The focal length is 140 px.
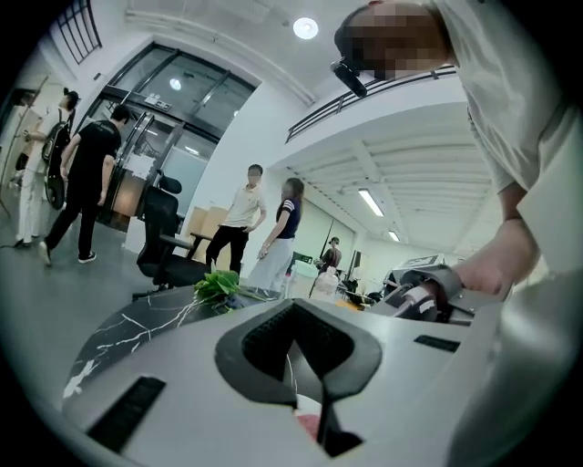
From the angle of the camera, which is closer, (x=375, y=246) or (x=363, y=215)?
(x=363, y=215)

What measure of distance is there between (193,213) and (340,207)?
14.115 feet

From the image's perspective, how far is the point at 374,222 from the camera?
460.7 centimetres

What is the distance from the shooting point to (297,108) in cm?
312.1

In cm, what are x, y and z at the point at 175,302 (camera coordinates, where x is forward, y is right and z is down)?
(28.2, -31.3, 18.8)

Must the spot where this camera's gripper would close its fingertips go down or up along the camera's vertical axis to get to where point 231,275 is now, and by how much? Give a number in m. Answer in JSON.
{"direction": "down", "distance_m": 0.090}

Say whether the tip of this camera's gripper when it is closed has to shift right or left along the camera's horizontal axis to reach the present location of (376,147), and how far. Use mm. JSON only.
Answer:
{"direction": "right", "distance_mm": 1248}

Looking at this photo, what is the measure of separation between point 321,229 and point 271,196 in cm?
211.8

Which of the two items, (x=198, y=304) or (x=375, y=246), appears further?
(x=375, y=246)

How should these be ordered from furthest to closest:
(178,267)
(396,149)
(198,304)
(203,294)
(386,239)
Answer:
(386,239), (396,149), (178,267), (203,294), (198,304)

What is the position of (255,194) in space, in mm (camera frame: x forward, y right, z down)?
(1654, -449, -477)

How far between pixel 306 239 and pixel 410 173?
3.116 m

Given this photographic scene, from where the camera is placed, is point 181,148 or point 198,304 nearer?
point 198,304

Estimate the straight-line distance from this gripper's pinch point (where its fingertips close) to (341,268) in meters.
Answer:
6.000

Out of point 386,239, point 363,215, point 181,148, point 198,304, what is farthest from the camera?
point 386,239

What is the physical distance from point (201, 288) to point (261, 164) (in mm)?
3080

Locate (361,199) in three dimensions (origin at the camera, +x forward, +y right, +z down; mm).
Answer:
(3451, 1893, -915)

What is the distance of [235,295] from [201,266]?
1.038 m

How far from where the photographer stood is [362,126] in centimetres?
120.7

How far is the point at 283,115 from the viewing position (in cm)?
295.6

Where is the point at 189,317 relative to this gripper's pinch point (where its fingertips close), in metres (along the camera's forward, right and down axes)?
(0.147, -0.257, 0.154)

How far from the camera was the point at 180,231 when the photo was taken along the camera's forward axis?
95.85 inches

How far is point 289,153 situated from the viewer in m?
2.296

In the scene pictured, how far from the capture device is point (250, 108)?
247.5cm

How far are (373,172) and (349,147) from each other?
0.584 m

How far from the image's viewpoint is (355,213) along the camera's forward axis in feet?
15.171

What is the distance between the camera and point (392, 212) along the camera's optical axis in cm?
302.2
